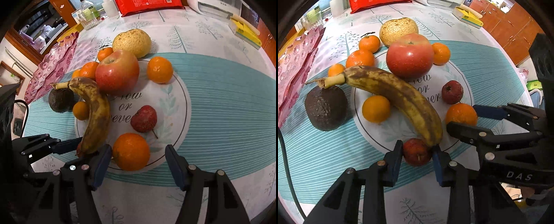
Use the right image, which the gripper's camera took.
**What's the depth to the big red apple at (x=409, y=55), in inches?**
Around 3.6 inches.

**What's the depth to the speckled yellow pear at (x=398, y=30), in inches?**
Around 4.9 inches.

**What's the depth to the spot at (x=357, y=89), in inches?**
Around 5.4 inches.

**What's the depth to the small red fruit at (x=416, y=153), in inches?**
Around 3.9 inches.

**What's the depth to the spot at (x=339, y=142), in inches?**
Around 4.5 inches.

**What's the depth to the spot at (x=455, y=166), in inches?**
Around 2.7 inches.

